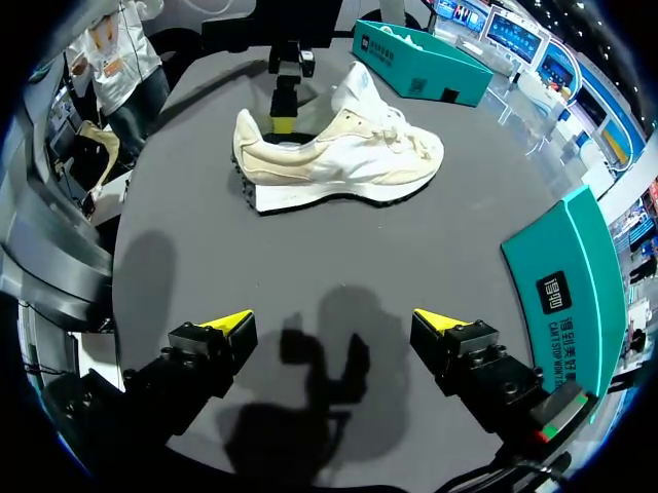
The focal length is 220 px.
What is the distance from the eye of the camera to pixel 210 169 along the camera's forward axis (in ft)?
0.977

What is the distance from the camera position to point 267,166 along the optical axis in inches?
8.18

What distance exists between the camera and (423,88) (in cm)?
40.8

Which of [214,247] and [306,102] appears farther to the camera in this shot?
[306,102]

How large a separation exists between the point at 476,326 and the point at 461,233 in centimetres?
25.0

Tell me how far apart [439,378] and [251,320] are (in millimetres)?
95

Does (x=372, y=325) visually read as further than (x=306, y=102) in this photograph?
No

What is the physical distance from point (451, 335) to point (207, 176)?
0.356m

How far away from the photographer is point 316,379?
0.636 feet

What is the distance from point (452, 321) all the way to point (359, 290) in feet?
0.523

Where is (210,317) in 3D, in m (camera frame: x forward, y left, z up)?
(0.211, 0.139, -0.093)

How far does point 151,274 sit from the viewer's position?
22.1cm

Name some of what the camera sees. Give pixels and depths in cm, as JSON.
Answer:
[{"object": "shoe", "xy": [339, 159], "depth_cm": 21.3}]

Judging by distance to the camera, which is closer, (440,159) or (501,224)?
(440,159)

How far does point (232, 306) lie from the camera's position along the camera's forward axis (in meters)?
0.220

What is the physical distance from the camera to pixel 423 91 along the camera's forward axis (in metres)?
0.416

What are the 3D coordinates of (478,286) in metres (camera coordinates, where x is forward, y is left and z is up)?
(0.247, -0.204, -0.067)

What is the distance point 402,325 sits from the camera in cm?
22.4
